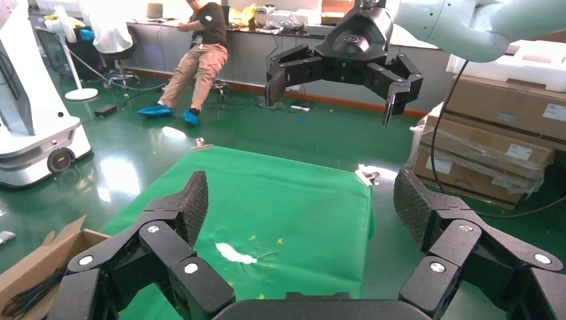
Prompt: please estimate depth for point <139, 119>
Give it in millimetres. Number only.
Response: 2913

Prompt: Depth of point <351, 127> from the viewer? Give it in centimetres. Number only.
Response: 290.6

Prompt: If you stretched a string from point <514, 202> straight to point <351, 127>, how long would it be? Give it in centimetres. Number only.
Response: 148.5

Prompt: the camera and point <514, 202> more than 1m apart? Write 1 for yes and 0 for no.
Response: 1

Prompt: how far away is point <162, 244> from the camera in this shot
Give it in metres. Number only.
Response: 0.097

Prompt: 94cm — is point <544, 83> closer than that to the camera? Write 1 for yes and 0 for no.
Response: 0

